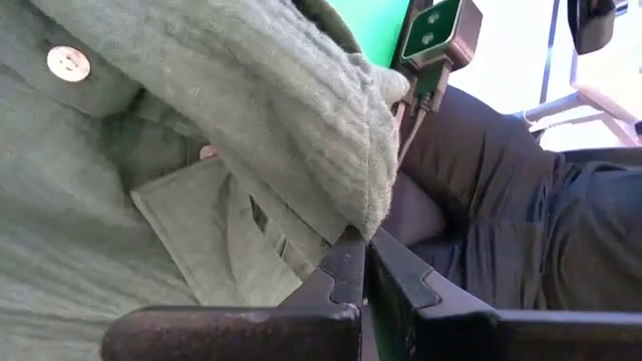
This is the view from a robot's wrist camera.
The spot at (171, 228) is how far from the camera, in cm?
15.4 cm
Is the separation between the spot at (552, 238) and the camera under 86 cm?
Yes
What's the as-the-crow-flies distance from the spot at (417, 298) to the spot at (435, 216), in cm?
55.7 cm
